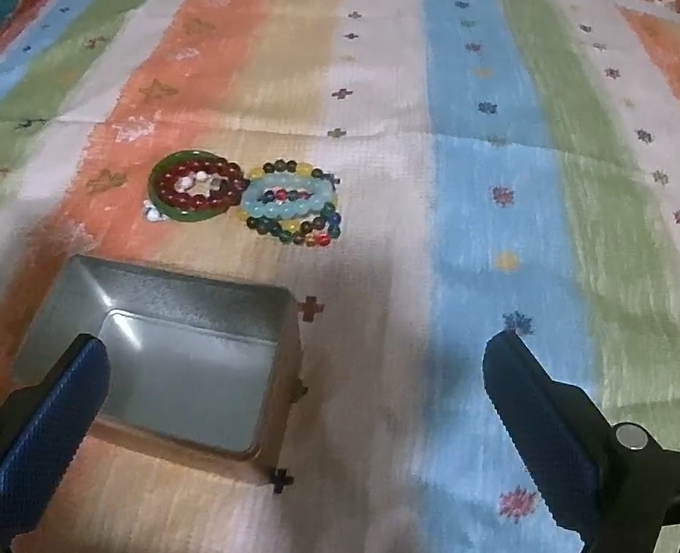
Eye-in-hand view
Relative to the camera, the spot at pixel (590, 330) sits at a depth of 11.8 in.
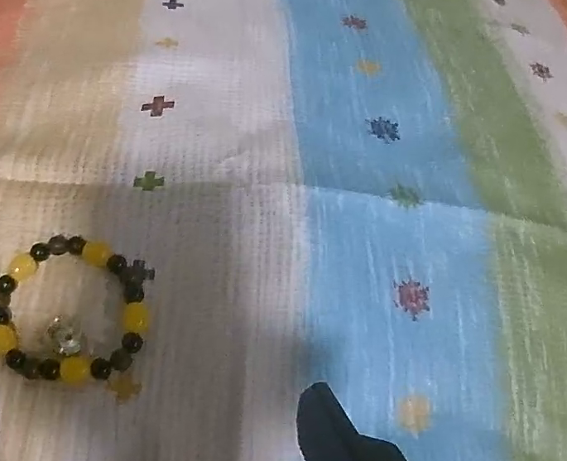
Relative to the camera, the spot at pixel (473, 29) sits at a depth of 16.7 in.
